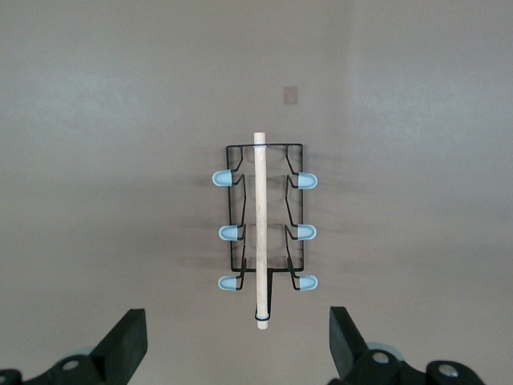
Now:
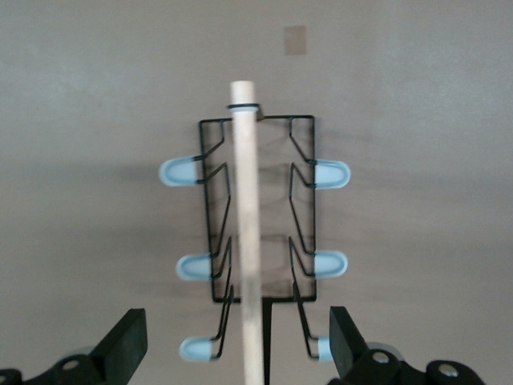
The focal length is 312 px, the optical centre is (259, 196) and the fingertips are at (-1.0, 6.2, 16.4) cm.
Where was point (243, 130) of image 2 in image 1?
[259, 161]
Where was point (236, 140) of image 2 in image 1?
[255, 168]
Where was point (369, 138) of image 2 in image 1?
[339, 159]
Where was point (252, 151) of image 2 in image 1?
[265, 174]
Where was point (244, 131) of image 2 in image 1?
[260, 161]
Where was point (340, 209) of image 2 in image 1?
[320, 207]
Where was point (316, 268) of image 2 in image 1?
[298, 234]
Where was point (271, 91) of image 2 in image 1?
[274, 127]
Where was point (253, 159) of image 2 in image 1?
[265, 179]
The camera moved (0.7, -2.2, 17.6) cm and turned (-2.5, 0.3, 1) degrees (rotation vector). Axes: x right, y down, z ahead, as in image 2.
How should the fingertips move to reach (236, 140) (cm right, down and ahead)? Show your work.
Same point in image 1: (255, 168)
Lens distortion: small
Corrected for the turn = (255, 168) rotated by (2.5, -0.3, -1) degrees = (253, 154)
Disparity in x = 253 - 236 = 17 px
Pixels from centre = 253 - 259 = -6 px
Depth = (focal length * move right - pixels from centre * move ahead) / disparity = (312 * 0.7 - (-6) * 17.6) / 17 = (218.4 - (-105.6)) / 17 = 324 / 17 = 19.1 cm
Right of the camera = (x - centre x) * depth / focal length = (236 - 259) * 19.1 / 312 = -1.4 cm
Down from the camera = (y - centre y) * depth / focal length = (140 - 196) * 19.1 / 312 = -3.4 cm
From the fingertips = (right, down, depth) - fingertips = (-1.4, -3.4, 19.1) - (-1.0, 6.2, 16.4) = (-0.4, -9.6, 2.7) cm
Between the fingers? no
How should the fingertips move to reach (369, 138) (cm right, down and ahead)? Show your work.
Same point in image 1: (339, 159)
Lens distortion: small
Corrected for the turn = (339, 159) rotated by (2.5, -0.3, -1) degrees = (337, 144)
Disparity in x = 337 - 369 = -32 px
Pixels from centre = 337 - 259 = 78 px
Depth = (focal length * move right - pixels from centre * move ahead) / disparity = (312 * 0.7 - 78 * 17.6) / (-32) = (218.4 - 1372.8) / (-32) = -1154.4 / (-32) = 36.1 cm
Right of the camera = (x - centre x) * depth / focal length = (369 - 259) * 36.1 / 312 = 12.7 cm
Down from the camera = (y - centre y) * depth / focal length = (138 - 196) * 36.1 / 312 = -6.7 cm
From the fingertips = (right, down, depth) - fingertips = (12.7, -6.7, 36.1) - (-1.0, 6.2, 16.4) = (13.7, -12.9, 19.7) cm
Between the fingers? no
